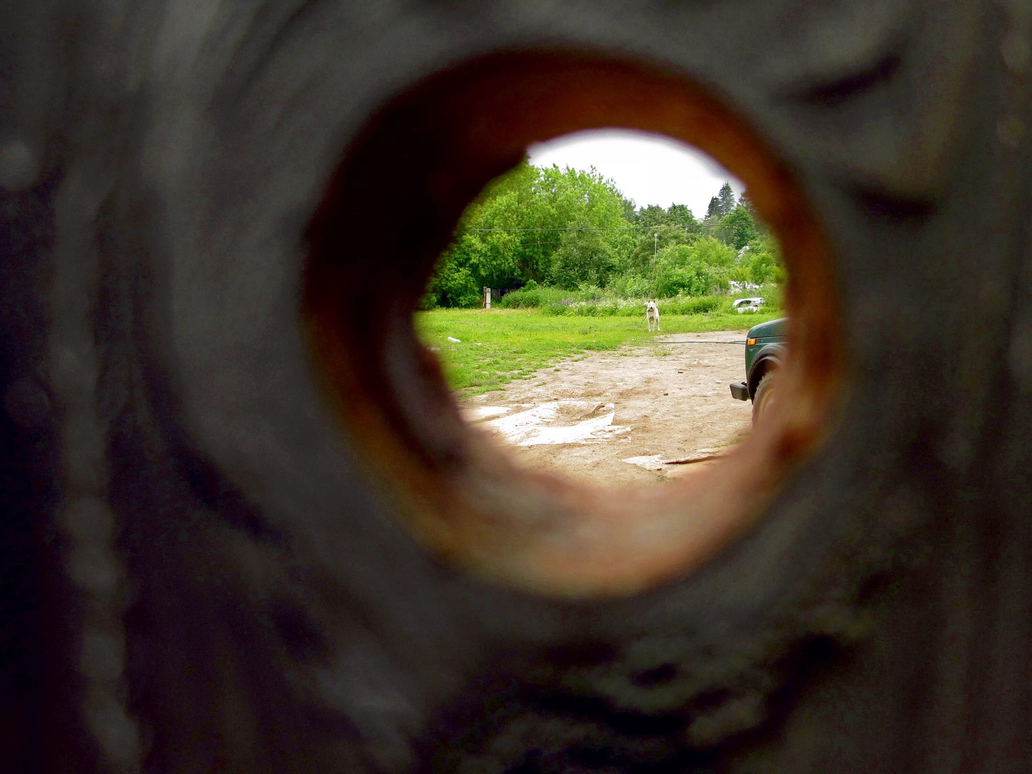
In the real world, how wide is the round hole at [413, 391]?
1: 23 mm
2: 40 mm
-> 2
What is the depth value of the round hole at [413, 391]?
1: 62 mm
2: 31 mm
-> 1
